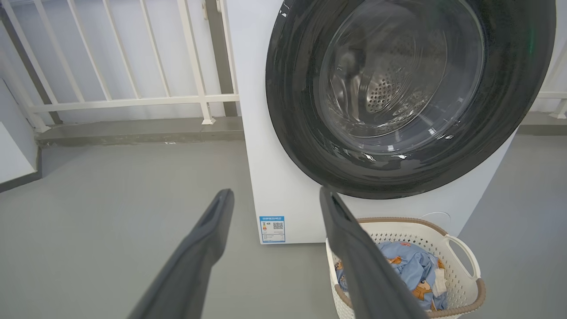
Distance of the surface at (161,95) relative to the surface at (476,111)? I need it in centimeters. About 134.0cm
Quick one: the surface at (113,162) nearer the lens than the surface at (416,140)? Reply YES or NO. NO
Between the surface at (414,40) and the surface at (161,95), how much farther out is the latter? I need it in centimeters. About 82.8cm
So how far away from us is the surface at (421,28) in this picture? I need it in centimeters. About 36.6cm
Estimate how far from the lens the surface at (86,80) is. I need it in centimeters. About 112.2cm
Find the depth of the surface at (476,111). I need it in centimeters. About 39.4cm
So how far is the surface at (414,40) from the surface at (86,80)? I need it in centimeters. About 148.3cm
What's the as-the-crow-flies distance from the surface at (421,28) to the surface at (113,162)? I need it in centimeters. About 132.9cm
